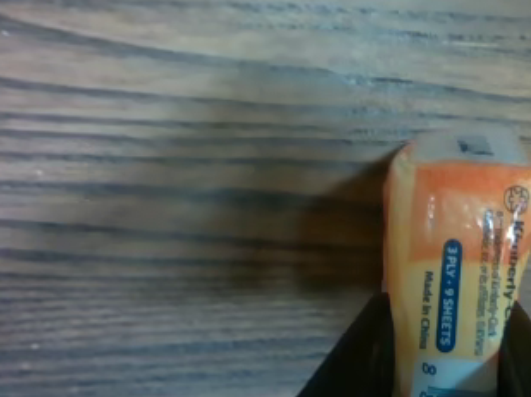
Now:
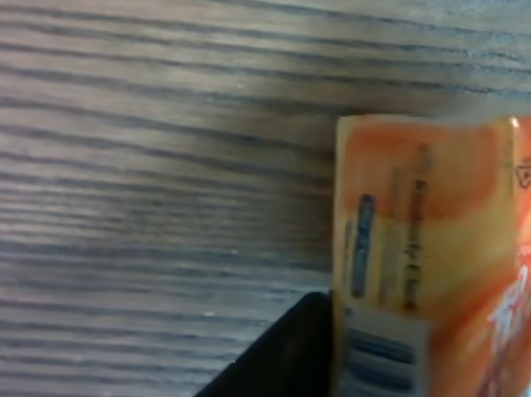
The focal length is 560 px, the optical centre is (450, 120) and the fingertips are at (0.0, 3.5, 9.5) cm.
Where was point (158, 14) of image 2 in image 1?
out of view
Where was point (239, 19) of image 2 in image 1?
[41, 105]
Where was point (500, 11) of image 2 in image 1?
[310, 86]
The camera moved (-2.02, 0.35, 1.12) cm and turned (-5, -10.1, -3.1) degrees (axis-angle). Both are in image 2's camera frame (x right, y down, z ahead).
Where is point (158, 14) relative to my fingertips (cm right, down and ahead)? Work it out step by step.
Same point in image 1: out of view, so can't triangulate
Estimated depth ≈ 11.9 cm
Right of the camera = (x - centre x) * depth / focal length = (158 - 450) * 11.9 / 560 = -6.2 cm
Down from the camera = (y - centre y) * depth / focal length = (14 - 120) * 11.9 / 560 = -2.3 cm
Offset = (right, down, depth) - fingertips = (-6.2, -2.3, 11.9) - (0.0, 3.5, 9.5) = (-6.2, -5.8, 2.4) cm
Between the fingers? no
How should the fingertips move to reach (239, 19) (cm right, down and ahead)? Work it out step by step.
Same point in image 1: (41, 105)
Lens distortion: too large to triangulate
Estimated depth ≈ 12.1 cm
Right of the camera = (x - centre x) * depth / focal length = (239 - 450) * 12.1 / 560 = -4.6 cm
Down from the camera = (y - centre y) * depth / focal length = (19 - 120) * 12.1 / 560 = -2.2 cm
Offset = (right, down, depth) - fingertips = (-4.6, -2.2, 12.1) - (0.0, 3.5, 9.5) = (-4.6, -5.7, 2.6) cm
Between the fingers? no
